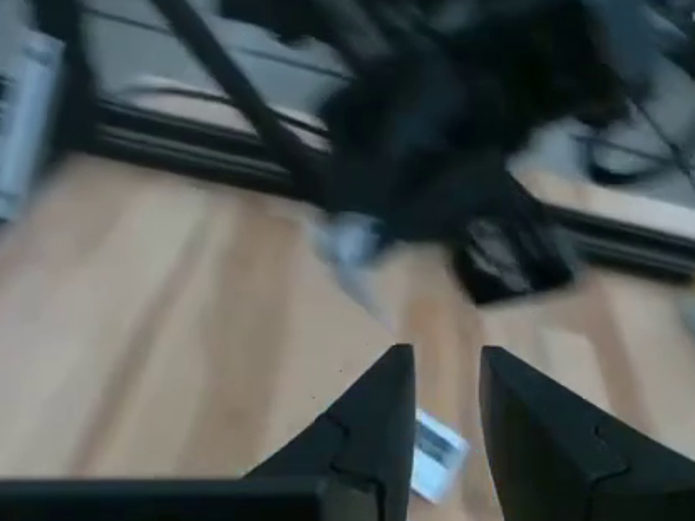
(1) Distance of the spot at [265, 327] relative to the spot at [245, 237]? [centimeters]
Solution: approx 10.5 cm
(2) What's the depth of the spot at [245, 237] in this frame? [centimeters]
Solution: Roughly 49.2 cm.
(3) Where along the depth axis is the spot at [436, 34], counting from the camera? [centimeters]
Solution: Roughly 20.7 cm.
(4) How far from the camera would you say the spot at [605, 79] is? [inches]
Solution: Estimated at 7.5 in.
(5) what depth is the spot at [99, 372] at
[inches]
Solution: That's 14.4 in.
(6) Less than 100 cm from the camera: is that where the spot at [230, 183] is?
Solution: Yes.
